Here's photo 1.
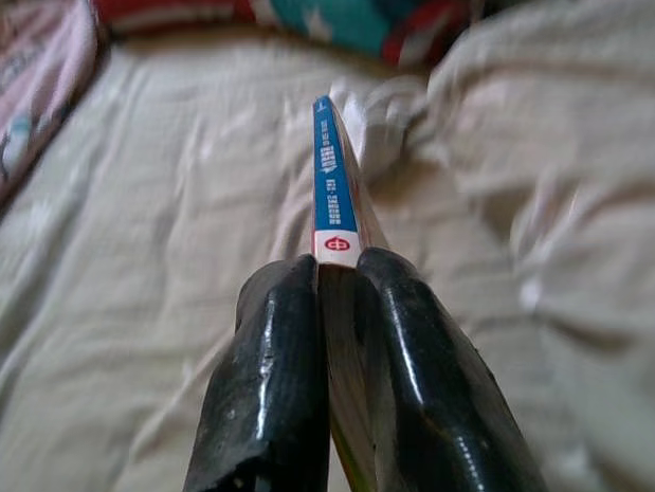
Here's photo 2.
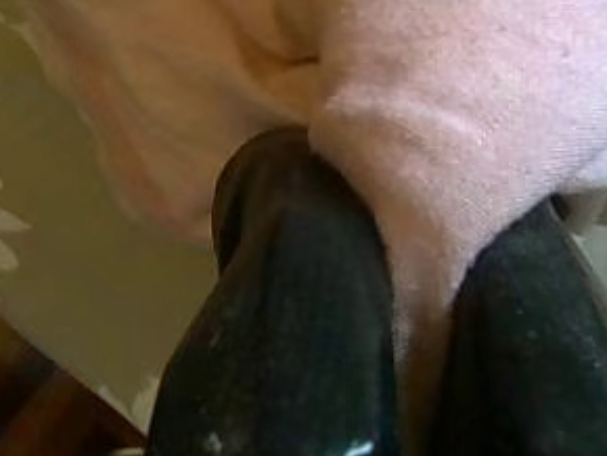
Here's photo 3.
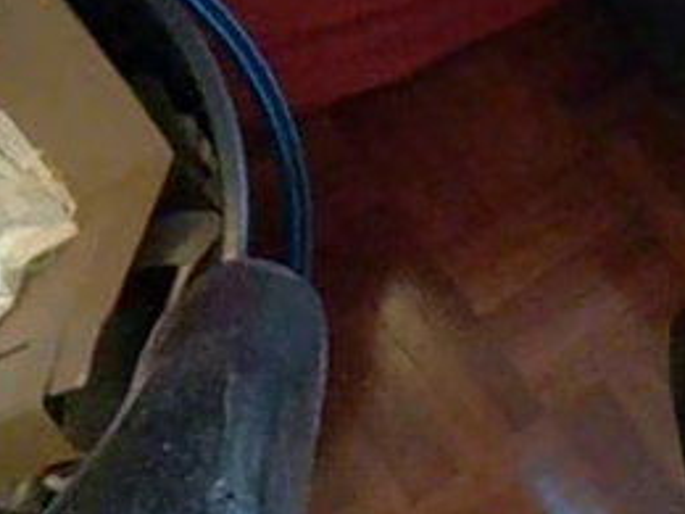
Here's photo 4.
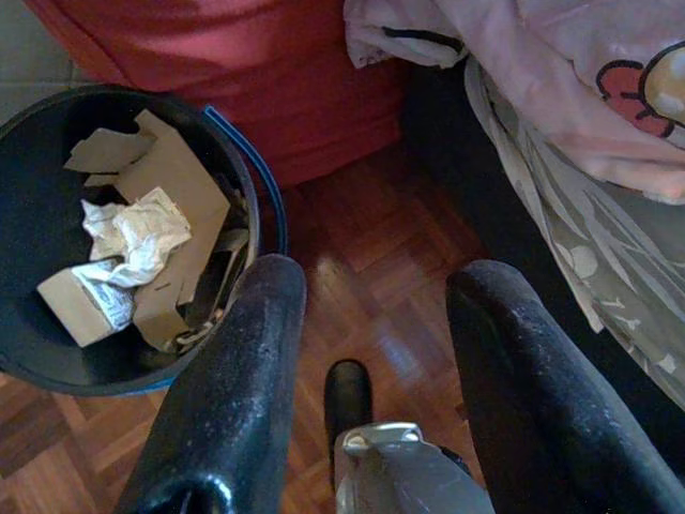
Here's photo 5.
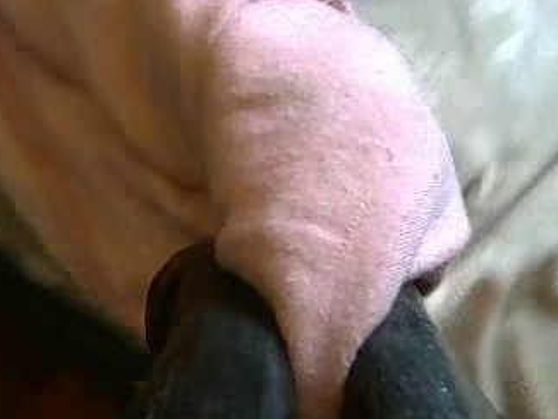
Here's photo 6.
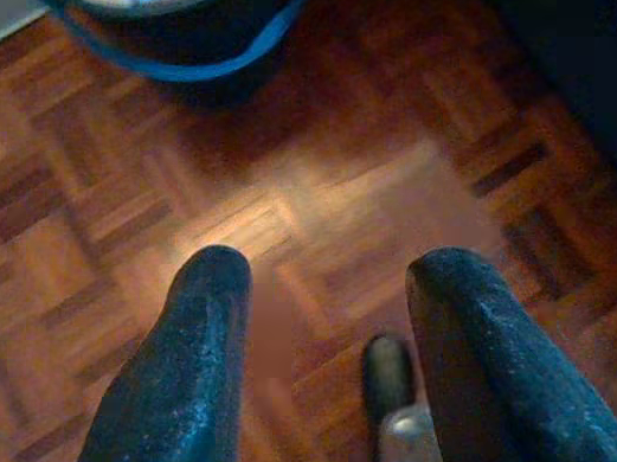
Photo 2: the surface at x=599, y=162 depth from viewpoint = 7.2cm
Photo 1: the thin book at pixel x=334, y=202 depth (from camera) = 12.8cm
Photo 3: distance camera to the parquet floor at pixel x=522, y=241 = 68.1cm
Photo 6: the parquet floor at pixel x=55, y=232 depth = 72.0cm
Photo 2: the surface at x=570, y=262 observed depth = 6.3cm
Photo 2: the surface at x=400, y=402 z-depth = 6.8cm
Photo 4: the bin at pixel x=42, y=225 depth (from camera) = 48.0cm
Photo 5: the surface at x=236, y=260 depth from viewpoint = 6.6cm
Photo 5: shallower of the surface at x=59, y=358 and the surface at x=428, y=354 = The surface at x=428, y=354
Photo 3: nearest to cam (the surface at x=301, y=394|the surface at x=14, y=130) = The surface at x=301, y=394
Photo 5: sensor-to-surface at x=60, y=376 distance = 81.4cm
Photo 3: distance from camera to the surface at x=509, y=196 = 68.7cm
